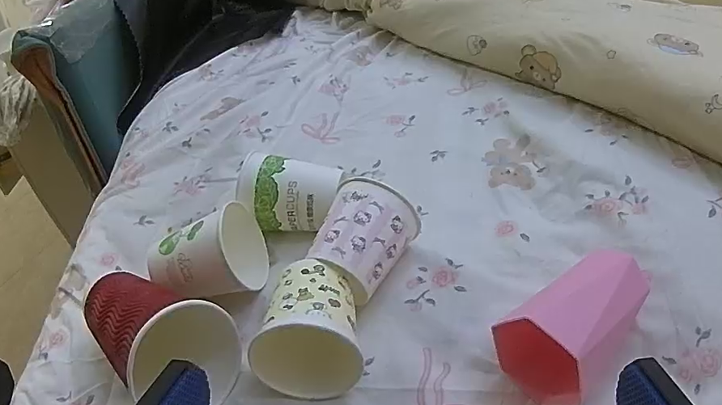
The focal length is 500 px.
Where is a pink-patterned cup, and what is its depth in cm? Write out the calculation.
Pixel: (371, 222)
Opposite edges: (329, 213), (396, 261)
Apparent size = √((396 − 329)² + (261 − 213)²) = 82 px
True size ≈ 5.8 cm
Depth = focal length × true size ÷ apparent size = 500 × 5.8 ÷ 82 = 35.4 cm
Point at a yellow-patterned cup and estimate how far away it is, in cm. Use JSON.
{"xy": [303, 350], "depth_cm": 28.1}
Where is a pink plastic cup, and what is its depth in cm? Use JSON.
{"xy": [560, 339], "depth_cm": 24.5}
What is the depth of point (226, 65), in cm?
71.1
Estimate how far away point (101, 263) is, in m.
0.406
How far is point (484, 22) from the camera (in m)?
0.567
